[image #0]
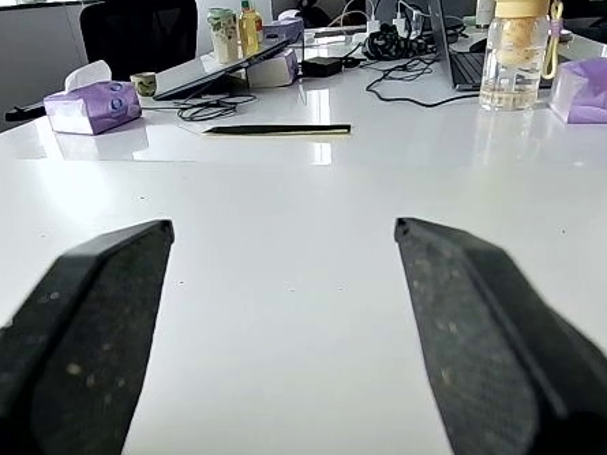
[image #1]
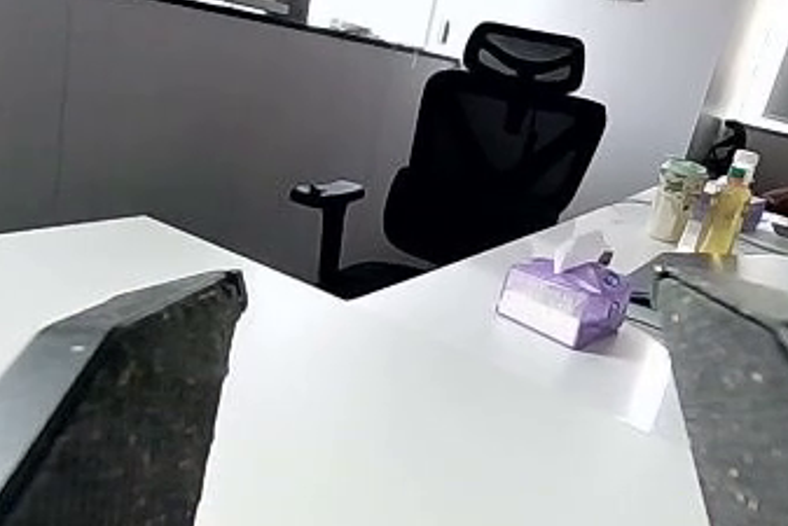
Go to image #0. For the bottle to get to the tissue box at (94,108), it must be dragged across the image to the left.
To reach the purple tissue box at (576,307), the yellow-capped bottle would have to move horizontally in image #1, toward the left.
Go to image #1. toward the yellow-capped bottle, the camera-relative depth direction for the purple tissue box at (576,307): farther
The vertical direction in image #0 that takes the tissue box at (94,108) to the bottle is up.
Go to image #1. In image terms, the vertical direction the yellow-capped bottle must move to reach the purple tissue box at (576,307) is down.
